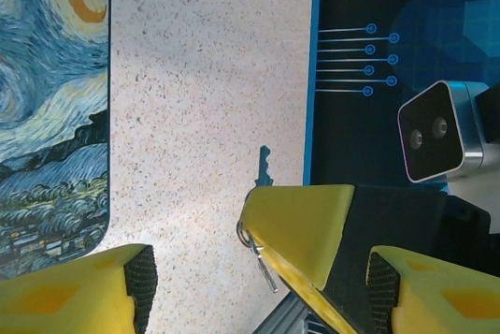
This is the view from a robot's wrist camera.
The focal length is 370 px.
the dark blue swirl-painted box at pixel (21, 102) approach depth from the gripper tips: 2.0 inches
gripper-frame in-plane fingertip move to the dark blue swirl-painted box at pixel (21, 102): left 3.4 inches; up 0.9 inches
